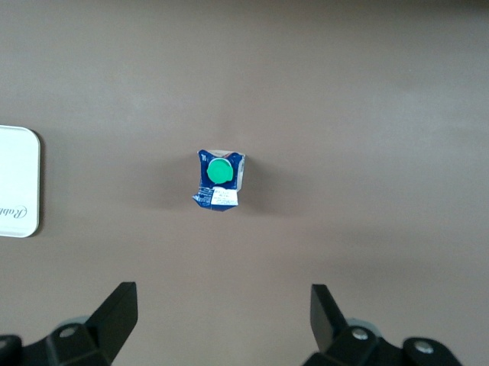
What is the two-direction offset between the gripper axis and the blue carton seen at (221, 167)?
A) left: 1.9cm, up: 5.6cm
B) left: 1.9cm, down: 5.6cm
A) left: 1.9cm, up: 5.6cm

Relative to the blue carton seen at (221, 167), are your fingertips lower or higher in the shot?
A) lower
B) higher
A) lower

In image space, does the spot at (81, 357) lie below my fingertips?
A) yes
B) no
A) yes

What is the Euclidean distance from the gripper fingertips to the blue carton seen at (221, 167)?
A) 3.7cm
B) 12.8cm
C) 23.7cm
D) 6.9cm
C) 23.7cm

